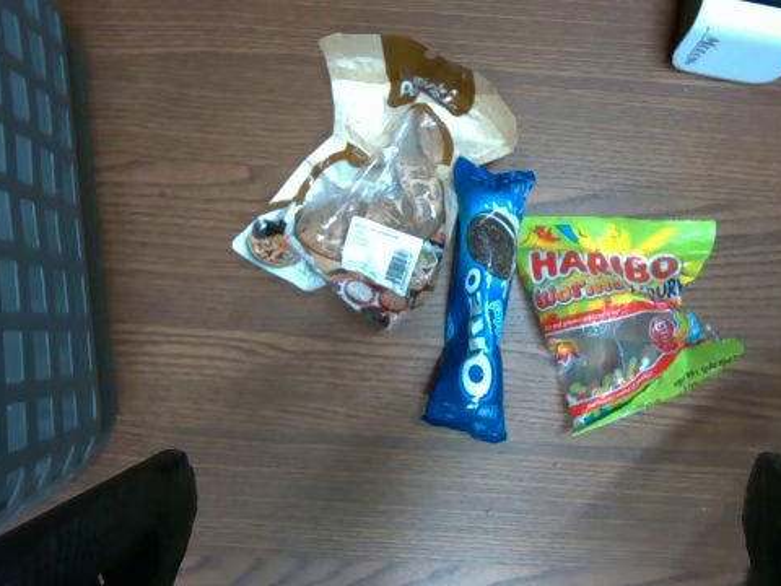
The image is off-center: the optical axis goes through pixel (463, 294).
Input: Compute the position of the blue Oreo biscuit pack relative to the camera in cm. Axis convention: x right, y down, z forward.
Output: (0.2, 7.5, 35.7)
